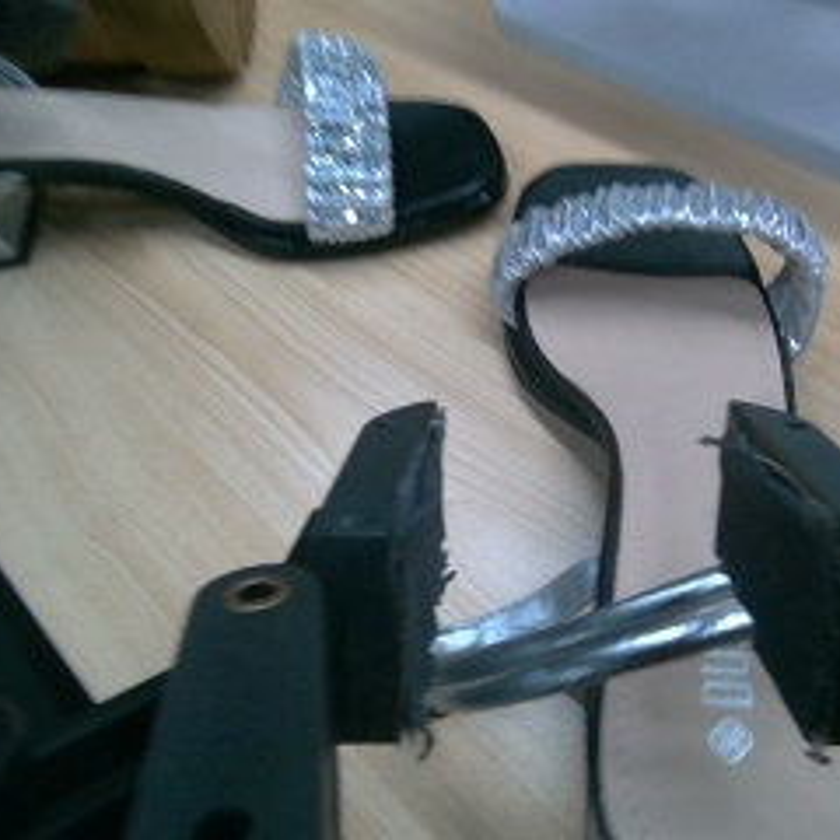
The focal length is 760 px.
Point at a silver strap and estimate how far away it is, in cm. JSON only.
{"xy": [330, 78], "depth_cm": 27.5}
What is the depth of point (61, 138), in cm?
27.4
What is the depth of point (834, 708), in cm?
7.7
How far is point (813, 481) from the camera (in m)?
0.083
